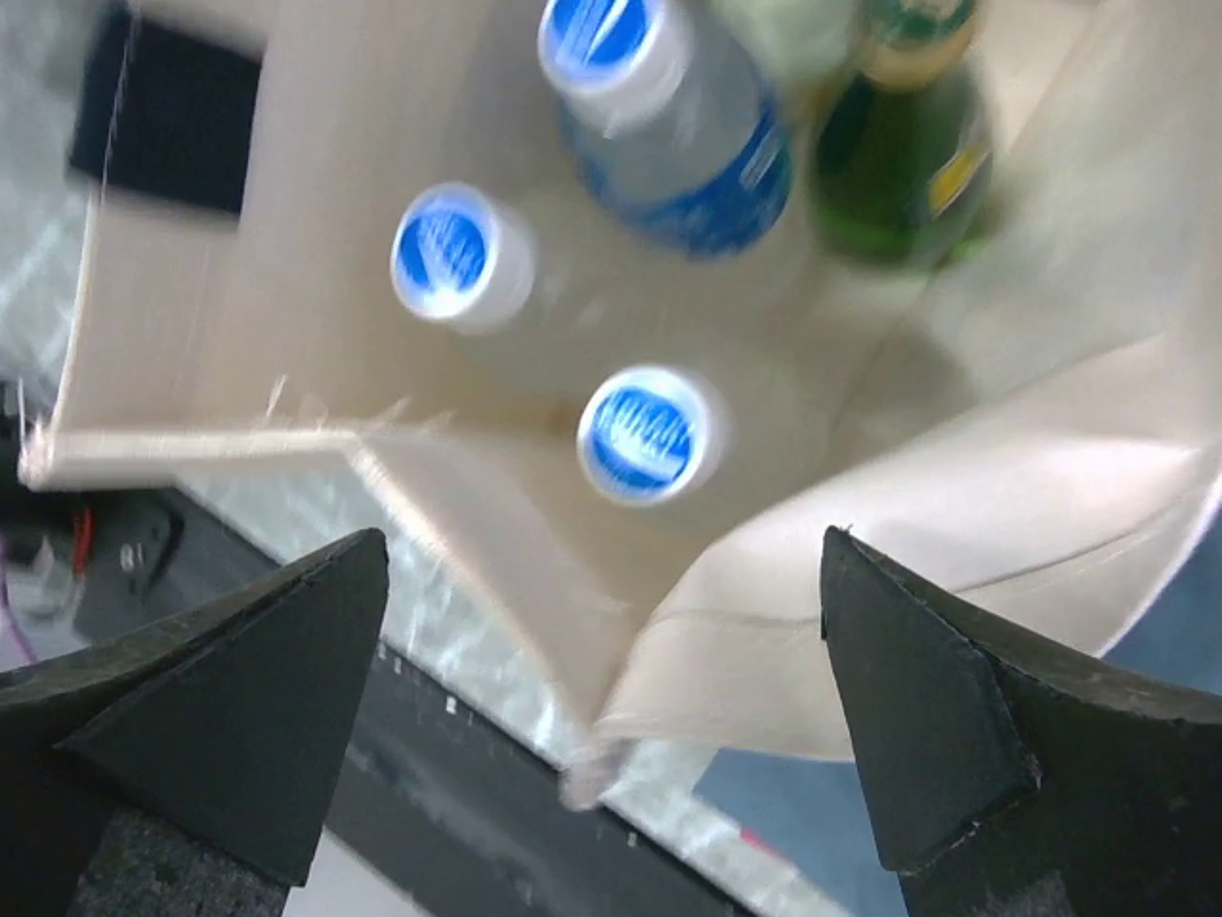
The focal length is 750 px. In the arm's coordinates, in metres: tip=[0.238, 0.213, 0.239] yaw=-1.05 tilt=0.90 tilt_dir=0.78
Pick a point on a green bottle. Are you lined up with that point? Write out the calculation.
Green bottle: at (902, 151)
Going straight down, the gripper lands at: (766, 487)
Offset right in the picture ≈ 0.058 m
Offset up in the picture ≈ 0.106 m
Picture right, in the arm's axes = (cos(yaw), sin(yaw)) = (cos(-1.05), sin(-1.05)) = (0.498, -0.867)
Picture up, in the arm's axes = (-sin(yaw), cos(yaw)) = (0.867, 0.498)
Move = offset right × picture right + offset up × picture up = 0.058 × (0.498, -0.867) + 0.106 × (0.867, 0.498) = (0.121, 0.003) m
Goal = tip + move = (0.238, 0.213) + (0.121, 0.003) = (0.359, 0.216) m
Distance to move = √(0.121² + 0.003²) = 0.121 m
Lined up (within 0.02 m)? 0.121 ≥ 0.02, so no
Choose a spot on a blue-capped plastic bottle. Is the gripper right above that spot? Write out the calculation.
Blue-capped plastic bottle: at (673, 125)
Going straight down, the gripper lands at: (766, 487)
Offset right in the picture ≈ 0.003 m
Offset up in the picture ≈ 0.101 m
Picture right, in the arm's axes = (cos(yaw), sin(yaw)) = (cos(-1.05), sin(-1.05)) = (0.498, -0.867)
Picture up, in the arm's axes = (-sin(yaw), cos(yaw)) = (0.867, 0.498)
Move = offset right × picture right + offset up × picture up = 0.003 × (0.498, -0.867) + 0.101 × (0.867, 0.498) = (0.089, 0.048) m
Goal = tip + move = (0.238, 0.213) + (0.089, 0.048) = (0.327, 0.261) m
Distance to move = √(0.089² + 0.048²) = 0.101 m
Lined up (within 0.02 m)? 0.101 ≥ 0.02, so no
